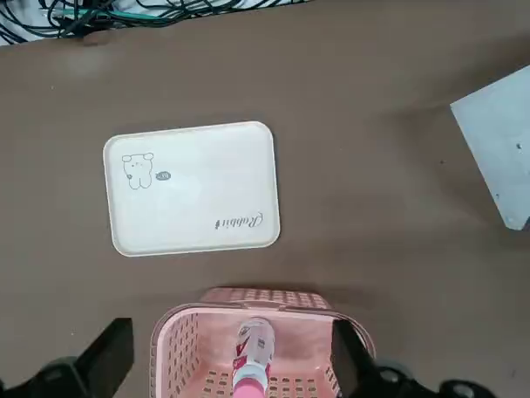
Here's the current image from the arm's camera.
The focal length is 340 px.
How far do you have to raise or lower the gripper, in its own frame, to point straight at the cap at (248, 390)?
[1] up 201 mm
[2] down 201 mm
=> 2
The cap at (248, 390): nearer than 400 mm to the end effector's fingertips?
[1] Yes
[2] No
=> 1
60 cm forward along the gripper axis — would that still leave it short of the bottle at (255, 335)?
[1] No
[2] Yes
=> 1
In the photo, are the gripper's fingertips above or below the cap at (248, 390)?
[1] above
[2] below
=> 1
